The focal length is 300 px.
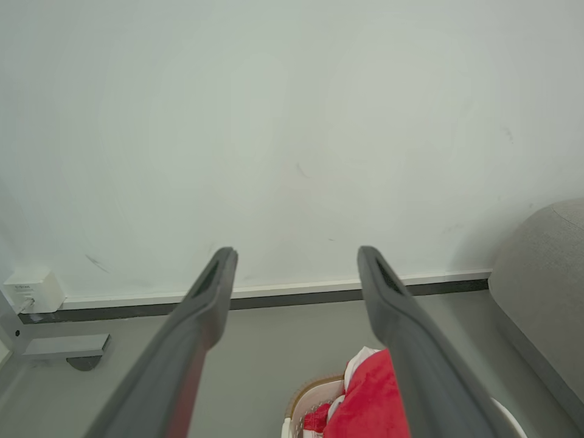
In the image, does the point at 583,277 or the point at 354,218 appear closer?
the point at 583,277

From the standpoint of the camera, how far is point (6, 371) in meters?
0.56

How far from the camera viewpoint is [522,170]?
2.154 feet

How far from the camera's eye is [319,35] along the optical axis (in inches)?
19.81

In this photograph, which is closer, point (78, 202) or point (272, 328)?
point (78, 202)

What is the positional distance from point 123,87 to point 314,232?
1.523 ft

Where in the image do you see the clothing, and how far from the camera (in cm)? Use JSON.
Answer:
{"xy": [368, 398], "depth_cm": 41.6}

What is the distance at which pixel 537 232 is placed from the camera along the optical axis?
21.61 inches

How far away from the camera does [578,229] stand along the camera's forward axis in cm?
48.6

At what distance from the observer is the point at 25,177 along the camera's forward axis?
56.4 cm

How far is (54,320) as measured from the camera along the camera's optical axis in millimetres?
720

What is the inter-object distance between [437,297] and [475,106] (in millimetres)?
485

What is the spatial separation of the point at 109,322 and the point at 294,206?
0.56 meters

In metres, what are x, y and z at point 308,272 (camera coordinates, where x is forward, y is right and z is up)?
(0.740, 0.040, -0.134)

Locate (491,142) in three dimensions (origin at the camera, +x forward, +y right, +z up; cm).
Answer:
(61.9, 41.7, 16.0)

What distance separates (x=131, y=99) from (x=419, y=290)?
795mm

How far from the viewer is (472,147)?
0.62 m

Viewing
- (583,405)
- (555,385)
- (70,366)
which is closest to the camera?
(583,405)
